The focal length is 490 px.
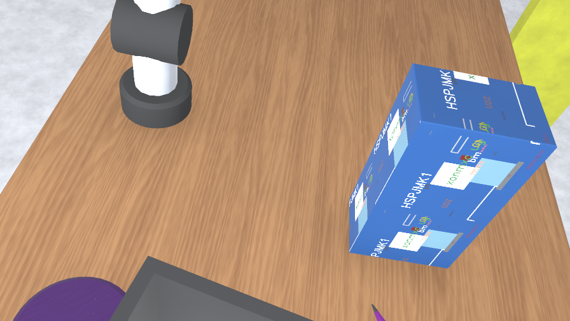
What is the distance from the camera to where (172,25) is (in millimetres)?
424

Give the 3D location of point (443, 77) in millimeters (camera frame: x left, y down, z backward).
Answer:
(-113, -59, -351)

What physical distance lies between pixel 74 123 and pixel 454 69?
47.4 cm

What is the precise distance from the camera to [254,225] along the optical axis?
1.483 ft

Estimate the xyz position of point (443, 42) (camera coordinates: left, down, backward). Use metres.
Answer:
(-0.222, -0.166, -0.692)

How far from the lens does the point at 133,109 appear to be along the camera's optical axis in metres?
0.485

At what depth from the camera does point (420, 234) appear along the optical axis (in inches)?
16.40

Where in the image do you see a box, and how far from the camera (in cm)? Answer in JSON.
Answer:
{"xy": [446, 165], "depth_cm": 34.8}

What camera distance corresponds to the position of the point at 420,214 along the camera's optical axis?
0.396m

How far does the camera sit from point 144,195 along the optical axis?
45.3 cm

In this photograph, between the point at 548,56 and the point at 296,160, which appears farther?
the point at 548,56

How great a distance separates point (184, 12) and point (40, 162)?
0.632 feet

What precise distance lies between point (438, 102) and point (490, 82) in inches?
2.14

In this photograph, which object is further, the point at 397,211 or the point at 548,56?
the point at 548,56

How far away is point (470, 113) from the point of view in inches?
13.01

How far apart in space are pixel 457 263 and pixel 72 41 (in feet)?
5.965

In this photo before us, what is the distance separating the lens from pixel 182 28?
0.431m

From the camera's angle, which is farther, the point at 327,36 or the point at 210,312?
the point at 327,36
